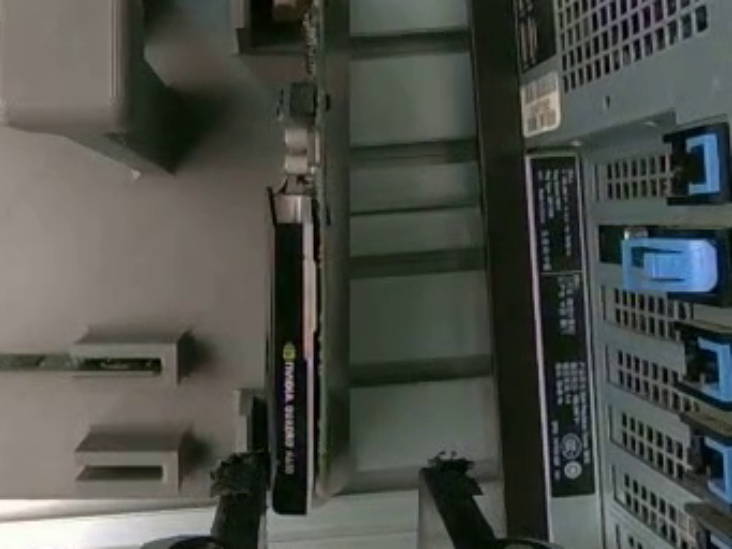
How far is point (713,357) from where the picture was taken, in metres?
Somewhere near 0.179 metres.
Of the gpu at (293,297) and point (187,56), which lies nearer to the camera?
Closer: the gpu at (293,297)
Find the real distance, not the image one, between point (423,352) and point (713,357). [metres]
I get 0.145 metres.
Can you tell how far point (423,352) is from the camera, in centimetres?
That's 31.5 centimetres.
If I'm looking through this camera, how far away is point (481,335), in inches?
Close to 12.4 inches.
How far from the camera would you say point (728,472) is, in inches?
Depth: 6.7 inches.
